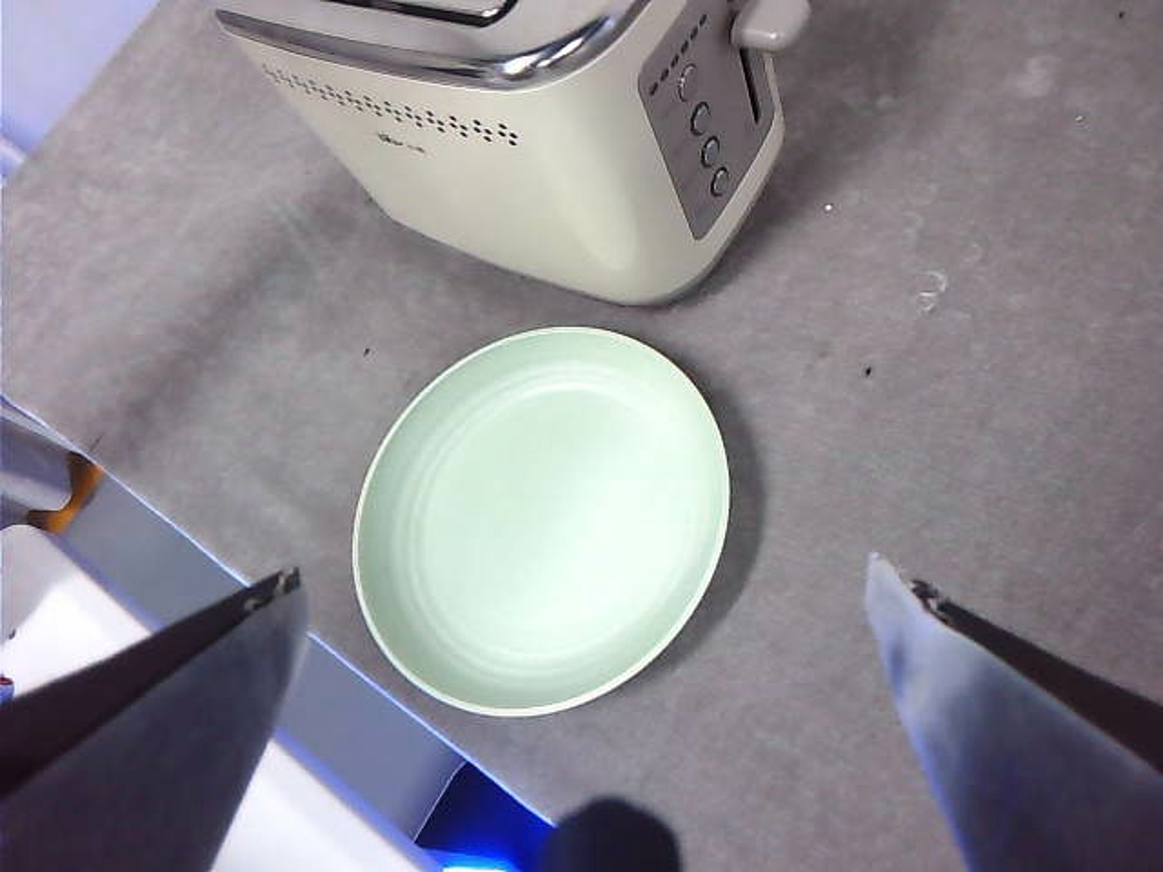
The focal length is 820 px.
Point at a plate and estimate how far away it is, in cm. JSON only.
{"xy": [547, 495], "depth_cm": 42.5}
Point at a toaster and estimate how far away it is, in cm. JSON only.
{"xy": [587, 144], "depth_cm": 32.6}
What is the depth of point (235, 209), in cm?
60.8
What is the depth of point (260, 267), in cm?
57.3
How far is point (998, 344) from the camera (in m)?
0.377
